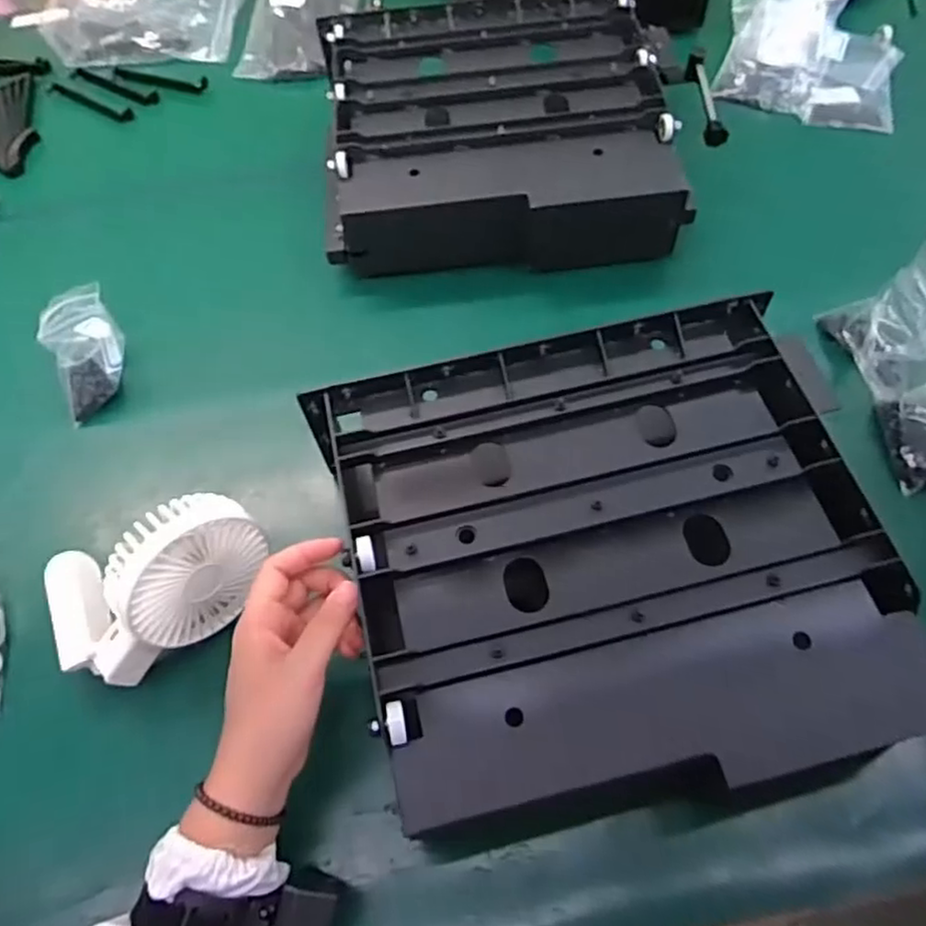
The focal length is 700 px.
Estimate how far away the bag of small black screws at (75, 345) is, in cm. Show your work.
Edge pixels: (60, 294), (108, 403)
Physical span ≈ 10.8 cm
Span in the image = √((108 − 60)² + (403 − 294)²) = 119 px
Distance = focal length × physical span ÷ span in the image = 700 × 10.8 ÷ 119 = 63.5 cm
